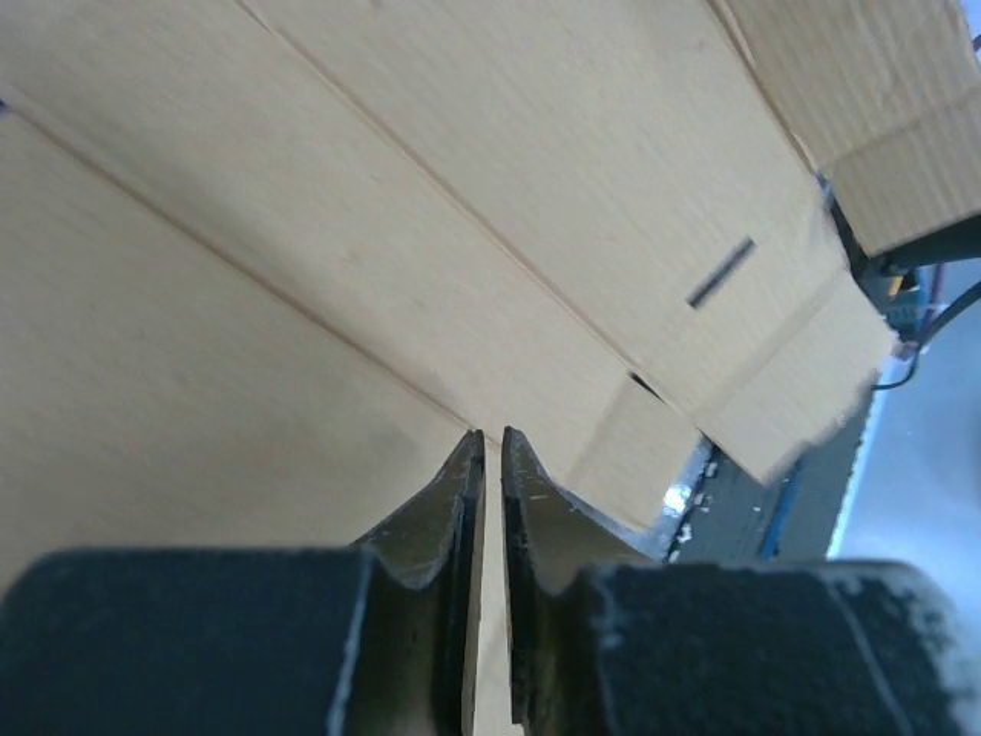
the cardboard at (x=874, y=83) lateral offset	Right by 128 millimetres
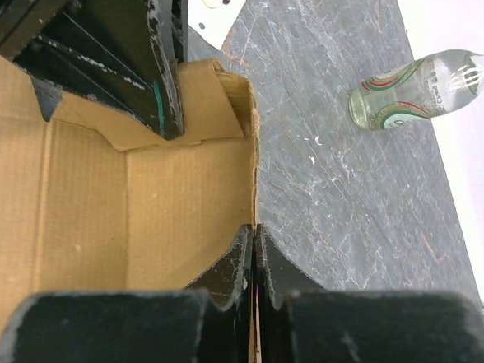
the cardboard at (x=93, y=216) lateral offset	Left by 89 millimetres
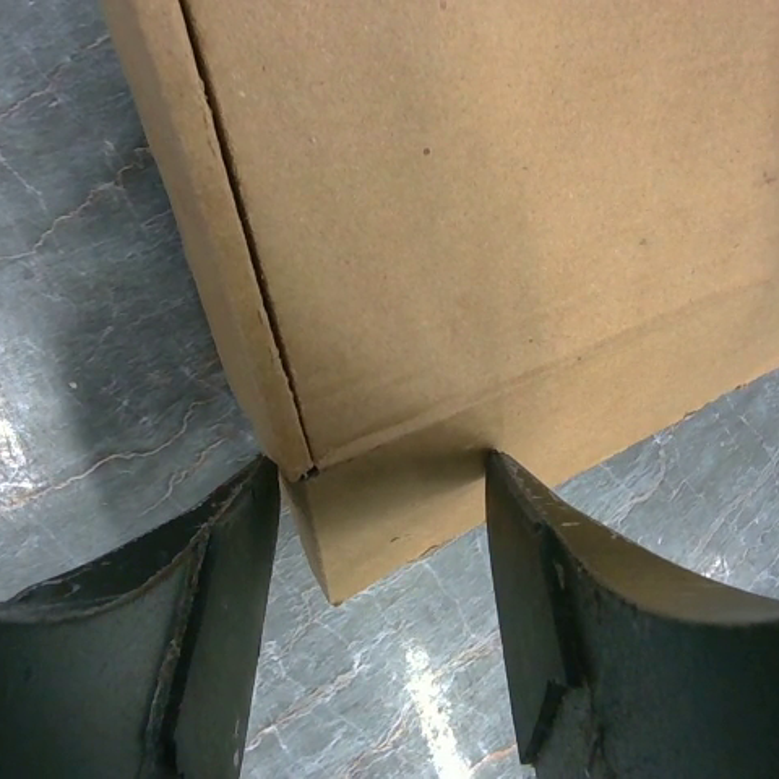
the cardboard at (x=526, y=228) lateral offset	Right by 29 millimetres
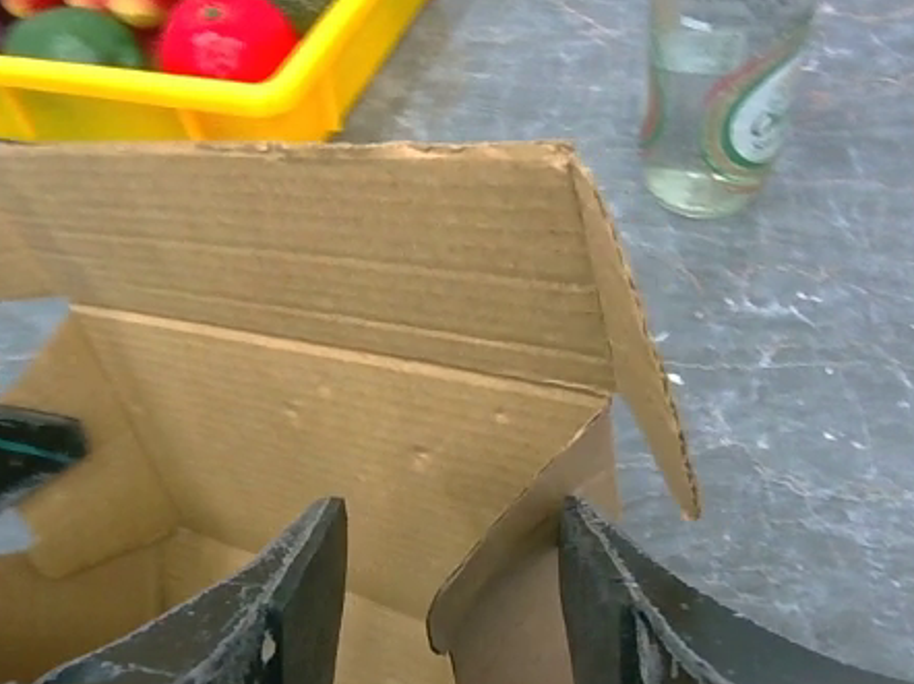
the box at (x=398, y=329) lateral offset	Left by 10 millimetres
